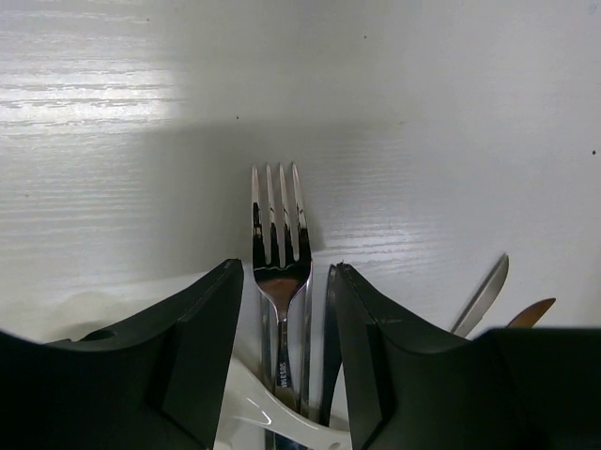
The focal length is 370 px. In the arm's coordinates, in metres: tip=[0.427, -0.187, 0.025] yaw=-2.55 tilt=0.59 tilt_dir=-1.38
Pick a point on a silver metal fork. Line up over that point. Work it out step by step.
Silver metal fork: pixel (282, 279)
Where the gripper would land: (285, 269)
Offset right in the picture ≈ -0.002 m
Offset up in the picture ≈ -0.003 m
Picture right, in the arm's axes = (cos(yaw), sin(yaw)) = (cos(-2.55), sin(-2.55)) = (-0.830, -0.558)
Picture up, in the arm's axes = (-sin(yaw), cos(yaw)) = (0.558, -0.830)
Move = offset right × picture right + offset up × picture up = -0.002 × (-0.830, -0.558) + (-0.003) × (0.558, -0.830) = (0.000, 0.004) m
Goal = tip + move = (0.427, -0.187) + (0.000, 0.004) = (0.427, -0.183) m
Distance to move = √(0.000² + 0.004²) = 0.004 m
Already lined up (within 0.02 m)? 0.004 < 0.02, so yes
